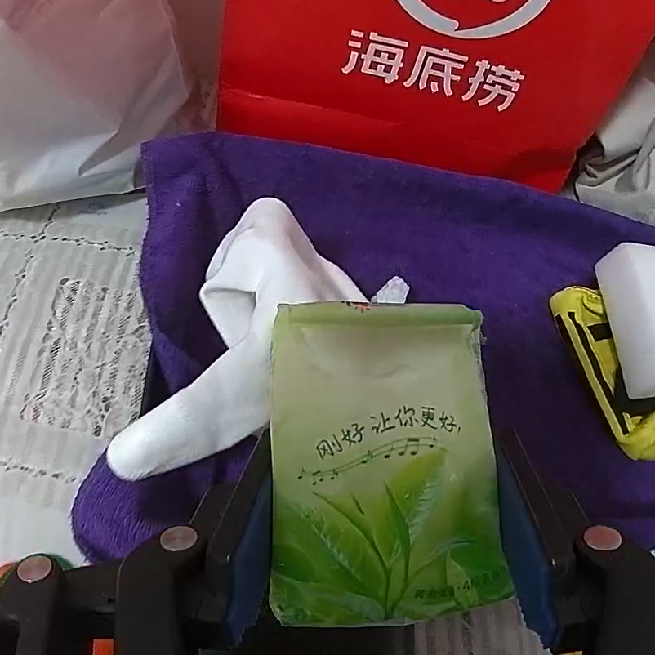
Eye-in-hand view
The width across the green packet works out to 4.7 cm.
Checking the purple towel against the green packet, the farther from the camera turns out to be the purple towel.
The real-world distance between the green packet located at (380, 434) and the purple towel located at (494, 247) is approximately 22.0 cm.
